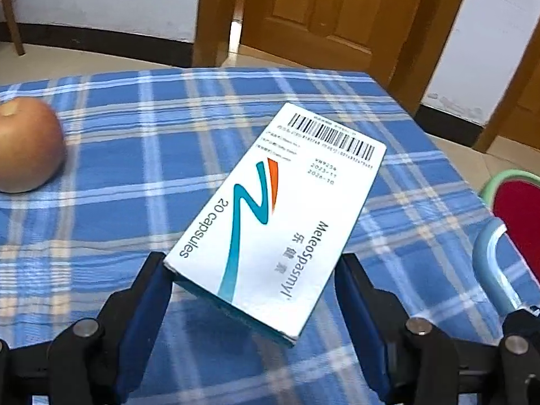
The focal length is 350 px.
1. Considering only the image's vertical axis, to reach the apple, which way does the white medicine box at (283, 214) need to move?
up
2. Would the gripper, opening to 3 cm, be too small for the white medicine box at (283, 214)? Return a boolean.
true
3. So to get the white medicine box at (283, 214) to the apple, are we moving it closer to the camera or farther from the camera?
farther
